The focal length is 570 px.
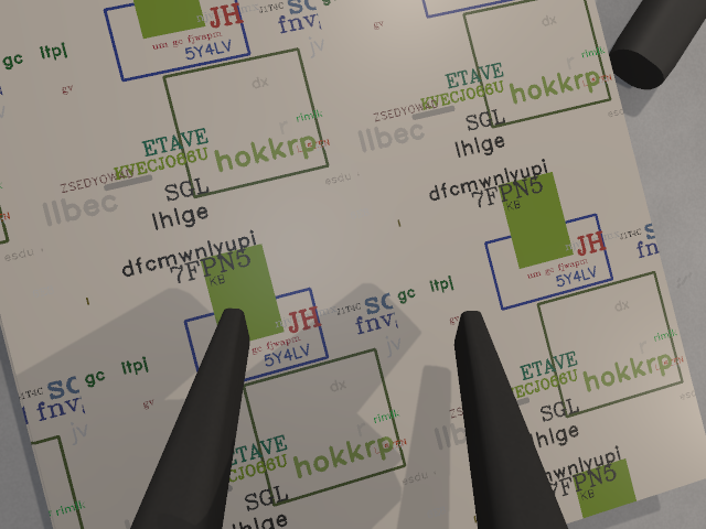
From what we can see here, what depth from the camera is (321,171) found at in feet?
0.44

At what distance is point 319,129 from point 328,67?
0.049 ft

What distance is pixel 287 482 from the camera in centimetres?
13.2

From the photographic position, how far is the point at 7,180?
0.13m

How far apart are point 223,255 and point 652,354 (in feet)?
0.35

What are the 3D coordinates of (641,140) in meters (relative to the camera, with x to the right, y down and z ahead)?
(0.083, -0.036, 0.166)

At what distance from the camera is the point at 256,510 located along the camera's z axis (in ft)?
0.43

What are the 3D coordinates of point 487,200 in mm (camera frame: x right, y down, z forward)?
(33, -16, 139)

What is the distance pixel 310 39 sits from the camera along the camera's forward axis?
13.6 centimetres

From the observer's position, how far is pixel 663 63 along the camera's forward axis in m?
0.15

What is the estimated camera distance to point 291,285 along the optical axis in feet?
0.44

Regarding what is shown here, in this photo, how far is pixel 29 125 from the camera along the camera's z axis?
0.13 meters

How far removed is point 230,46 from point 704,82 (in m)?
0.14

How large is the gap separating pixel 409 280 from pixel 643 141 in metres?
0.09
